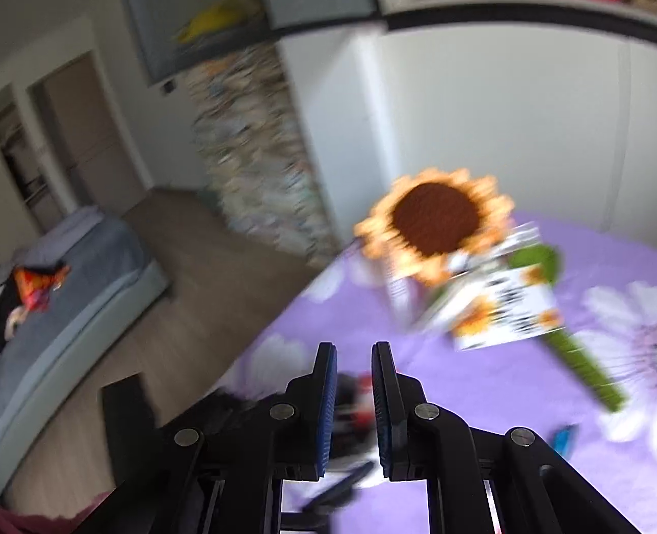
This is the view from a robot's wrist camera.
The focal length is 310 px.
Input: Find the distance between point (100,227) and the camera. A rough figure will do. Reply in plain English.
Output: Its depth is about 1360 mm.
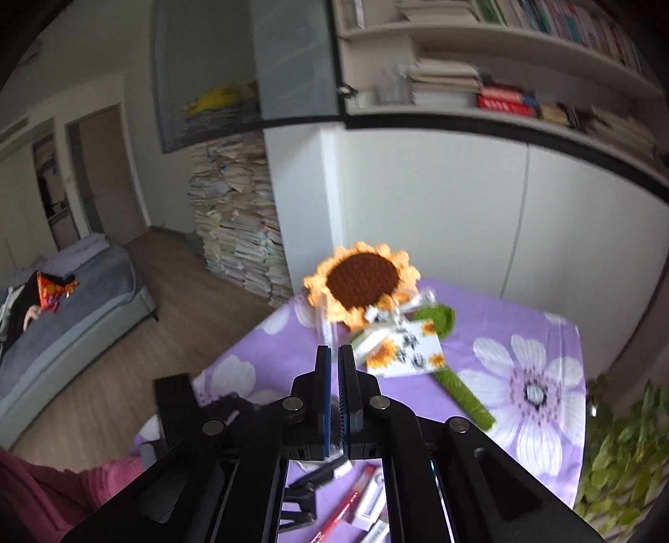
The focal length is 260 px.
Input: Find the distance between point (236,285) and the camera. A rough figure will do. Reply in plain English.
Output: Its depth is about 1527 mm.
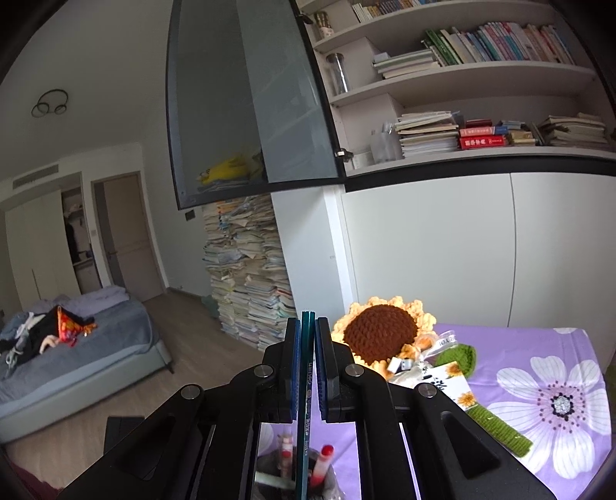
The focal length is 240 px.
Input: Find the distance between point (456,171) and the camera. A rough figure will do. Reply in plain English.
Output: Its depth is about 500 mm.
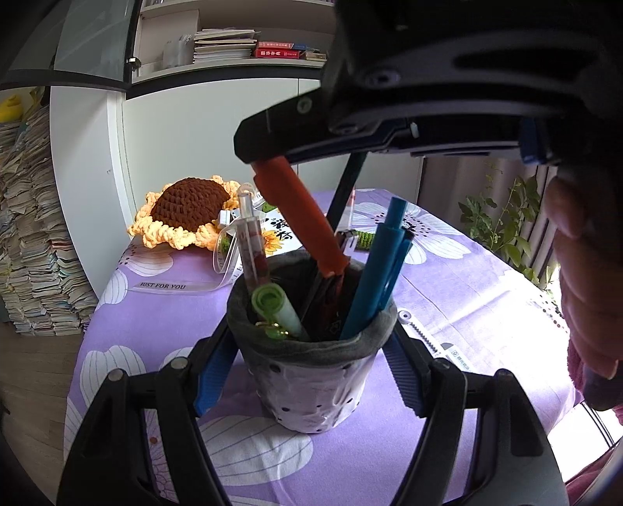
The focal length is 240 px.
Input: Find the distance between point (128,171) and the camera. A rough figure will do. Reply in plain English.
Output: Its depth is about 497 mm.
